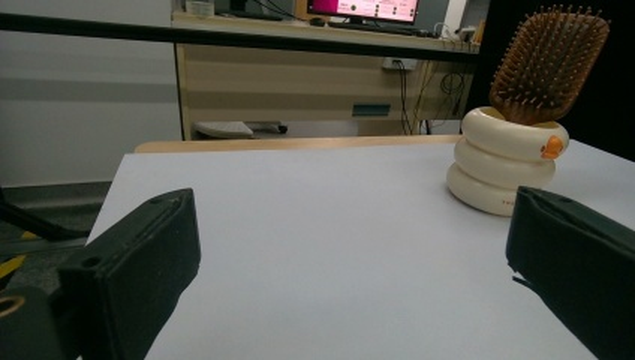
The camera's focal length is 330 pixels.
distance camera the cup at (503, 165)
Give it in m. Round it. 0.33 meters, roughly.
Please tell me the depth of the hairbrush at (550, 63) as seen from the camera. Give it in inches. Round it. 13 inches from the camera.
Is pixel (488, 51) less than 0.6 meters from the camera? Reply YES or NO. NO
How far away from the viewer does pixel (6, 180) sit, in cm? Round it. Looks like 123 centimeters.
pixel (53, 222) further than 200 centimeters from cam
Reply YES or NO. NO
